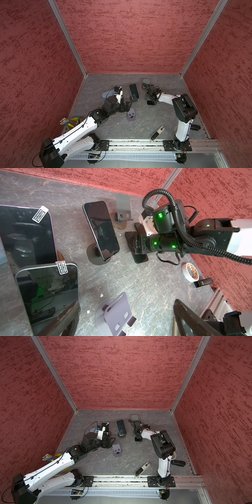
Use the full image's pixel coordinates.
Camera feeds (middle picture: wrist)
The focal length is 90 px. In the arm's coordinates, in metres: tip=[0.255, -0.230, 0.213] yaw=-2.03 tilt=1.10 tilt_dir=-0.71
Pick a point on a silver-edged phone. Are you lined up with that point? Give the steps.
Silver-edged phone: pixel (47, 291)
Where the gripper would land if lowered straight down: (92, 313)
Offset right in the image ~ -0.089 m
Offset up in the image ~ 0.024 m
Image right, in the arm's axes = (cos(yaw), sin(yaw)) = (cos(-2.03), sin(-2.03)) = (-0.443, -0.896)
Image up, in the arm's axes = (-sin(yaw), cos(yaw)) = (0.896, -0.443)
Move = offset right * image right + offset up * image up = -0.089 * (-0.443, -0.896) + 0.024 * (0.896, -0.443) = (0.061, 0.069) m
Target = tip + move = (0.255, -0.230) + (0.061, 0.069) = (0.316, -0.161) m
Distance to move = sqrt(0.061**2 + 0.069**2) = 0.092 m
Lined up (within 0.02 m)? 0.092 >= 0.02, so no
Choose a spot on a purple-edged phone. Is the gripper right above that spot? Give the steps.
Purple-edged phone: pixel (24, 233)
Where the gripper would land if lowered straight down: (92, 313)
Offset right in the image ~ -0.155 m
Offset up in the image ~ 0.111 m
Image right, in the arm's axes = (cos(yaw), sin(yaw)) = (cos(-2.03), sin(-2.03)) = (-0.443, -0.896)
Image up, in the arm's axes = (-sin(yaw), cos(yaw)) = (0.896, -0.443)
Move = offset right * image right + offset up * image up = -0.155 * (-0.443, -0.896) + 0.111 * (0.896, -0.443) = (0.168, 0.090) m
Target = tip + move = (0.255, -0.230) + (0.168, 0.090) = (0.423, -0.140) m
Distance to move = sqrt(0.168**2 + 0.090**2) = 0.191 m
Lined up (within 0.02 m)? 0.191 >= 0.02, so no
